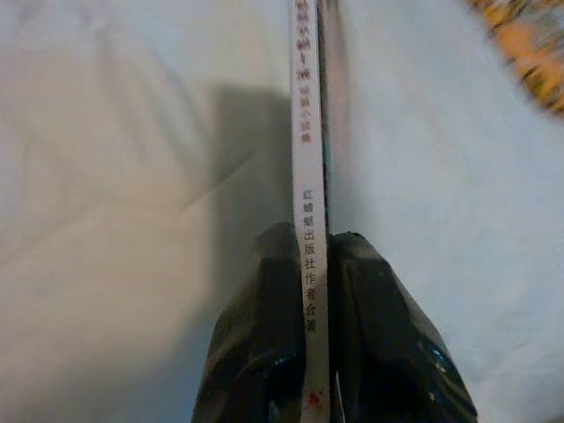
More than 5 inches between the camera and the spot at pixel (527, 328)? Answer in JSON.
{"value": true}
Which is the closer of the two, the spot at pixel (422, 102) or the spot at pixel (46, 23)? Answer in JSON.
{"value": "spot at pixel (46, 23)"}
Need to know if the spot at pixel (371, 319) is further from the camera than the spot at pixel (142, 221). Answer in JSON.
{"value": false}
ok so the spot at pixel (523, 311) and the spot at pixel (523, 218), which one is further away from the camera in this shot
Answer in JSON.
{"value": "spot at pixel (523, 218)"}
How far are the spot at pixel (142, 221) and the spot at pixel (523, 218) from each other? [inches] No need to be exact. Answer in JSON.
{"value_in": 13}
